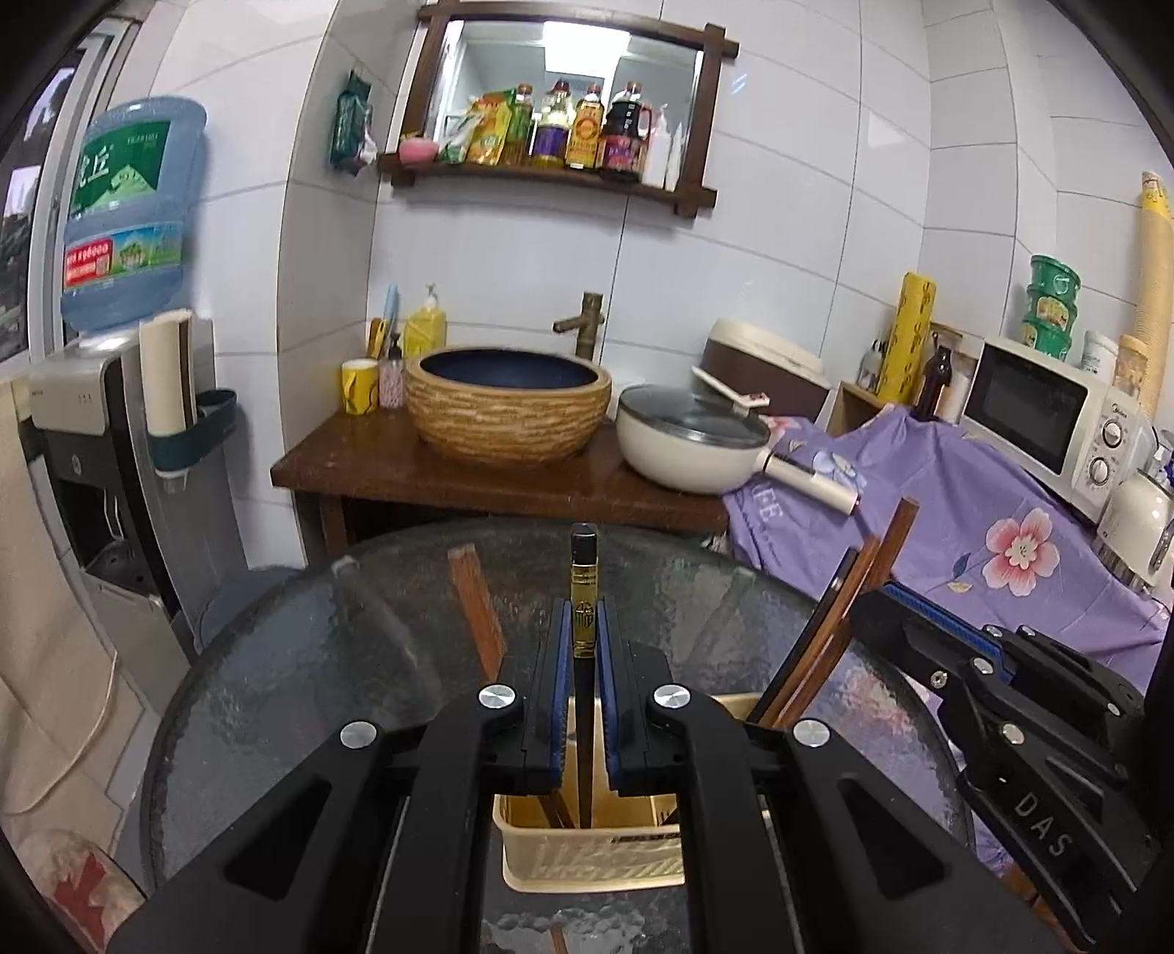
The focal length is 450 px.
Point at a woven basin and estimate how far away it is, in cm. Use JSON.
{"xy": [491, 405], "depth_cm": 65.7}
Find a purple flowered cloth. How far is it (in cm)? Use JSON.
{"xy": [963, 485], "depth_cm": 67.1}
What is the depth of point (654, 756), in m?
0.07
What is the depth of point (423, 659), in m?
0.39
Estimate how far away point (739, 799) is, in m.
0.05
